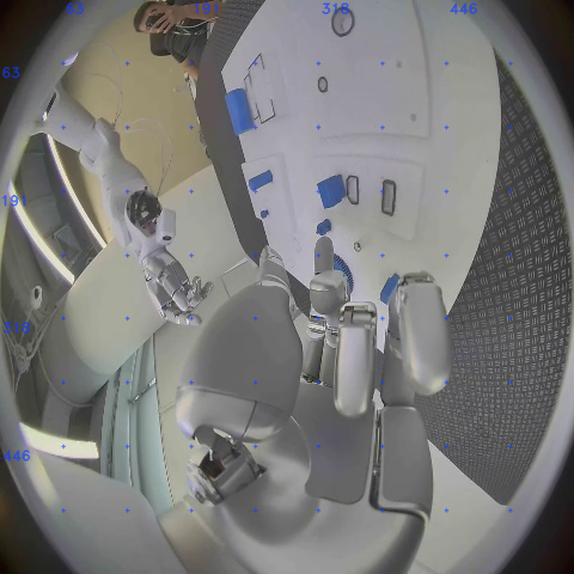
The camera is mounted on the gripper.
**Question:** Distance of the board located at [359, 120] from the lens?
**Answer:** Around 3.7 inches.

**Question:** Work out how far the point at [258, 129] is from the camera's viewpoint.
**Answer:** Around 8.2 inches.

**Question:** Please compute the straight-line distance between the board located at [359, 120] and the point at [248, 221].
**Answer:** Around 17.9 inches.

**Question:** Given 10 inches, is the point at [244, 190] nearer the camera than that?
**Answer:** No.

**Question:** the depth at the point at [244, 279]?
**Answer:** Around 62.8 inches.

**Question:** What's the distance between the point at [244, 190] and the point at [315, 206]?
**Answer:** Around 11.0 inches.

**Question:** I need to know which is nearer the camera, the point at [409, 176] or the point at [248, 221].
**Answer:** The point at [409, 176].

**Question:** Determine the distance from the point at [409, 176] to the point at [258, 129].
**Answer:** Around 9.0 inches.

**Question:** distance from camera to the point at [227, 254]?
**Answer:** Around 66.2 inches.

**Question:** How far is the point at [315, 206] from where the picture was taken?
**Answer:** Around 8.0 inches.

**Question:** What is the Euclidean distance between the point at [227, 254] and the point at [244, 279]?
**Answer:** Around 12.9 inches.

